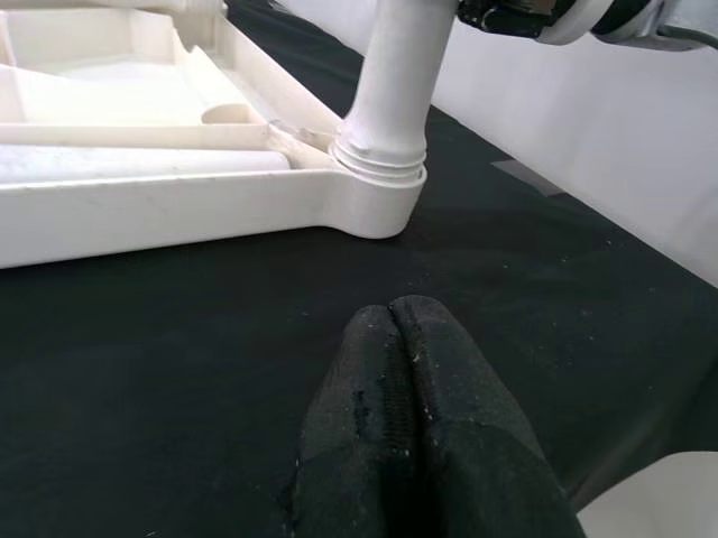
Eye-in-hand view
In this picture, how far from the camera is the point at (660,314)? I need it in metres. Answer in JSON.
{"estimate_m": 0.296}
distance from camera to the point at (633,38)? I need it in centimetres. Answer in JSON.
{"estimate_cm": 22.3}
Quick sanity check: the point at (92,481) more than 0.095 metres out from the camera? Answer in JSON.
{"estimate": true}
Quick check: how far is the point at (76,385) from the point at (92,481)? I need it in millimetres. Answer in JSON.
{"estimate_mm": 38}
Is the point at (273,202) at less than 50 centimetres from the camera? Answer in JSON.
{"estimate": true}
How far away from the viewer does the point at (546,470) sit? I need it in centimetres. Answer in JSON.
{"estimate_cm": 5.8}
